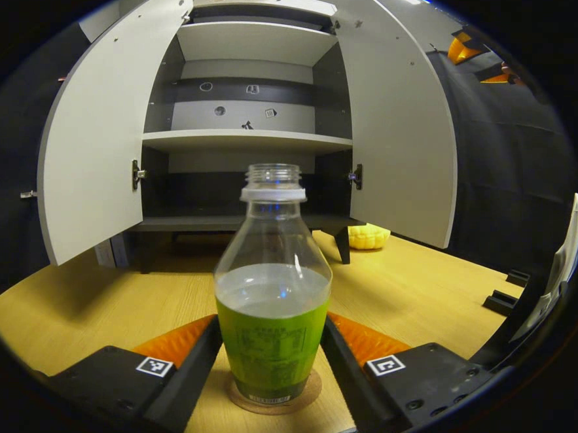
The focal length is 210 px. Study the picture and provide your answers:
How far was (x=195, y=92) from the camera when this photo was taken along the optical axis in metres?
0.540

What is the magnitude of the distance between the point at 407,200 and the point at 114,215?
1.507 feet

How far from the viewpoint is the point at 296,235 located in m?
0.099

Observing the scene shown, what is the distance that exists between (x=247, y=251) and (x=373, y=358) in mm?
90

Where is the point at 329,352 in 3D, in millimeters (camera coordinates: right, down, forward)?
(27, 92, 100)

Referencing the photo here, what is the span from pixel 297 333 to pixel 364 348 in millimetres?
39

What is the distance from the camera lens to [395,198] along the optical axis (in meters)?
0.330

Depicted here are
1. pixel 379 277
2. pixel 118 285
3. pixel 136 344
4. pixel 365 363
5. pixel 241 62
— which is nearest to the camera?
pixel 365 363

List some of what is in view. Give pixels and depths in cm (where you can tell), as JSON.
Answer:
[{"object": "round cork coaster", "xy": [309, 393]}, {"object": "cabinet", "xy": [244, 140], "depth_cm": 41.6}, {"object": "clear bottle", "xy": [272, 307]}]

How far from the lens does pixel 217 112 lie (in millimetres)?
580

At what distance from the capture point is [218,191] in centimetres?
60.5

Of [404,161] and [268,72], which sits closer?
[404,161]

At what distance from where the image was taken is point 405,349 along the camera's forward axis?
75 mm

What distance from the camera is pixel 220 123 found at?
1.943 feet

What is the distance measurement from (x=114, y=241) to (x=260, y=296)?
46.1 cm

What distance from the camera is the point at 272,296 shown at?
0.090 metres

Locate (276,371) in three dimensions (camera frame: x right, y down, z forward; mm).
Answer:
(-5, 106, 94)

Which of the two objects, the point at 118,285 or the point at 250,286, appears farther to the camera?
the point at 118,285
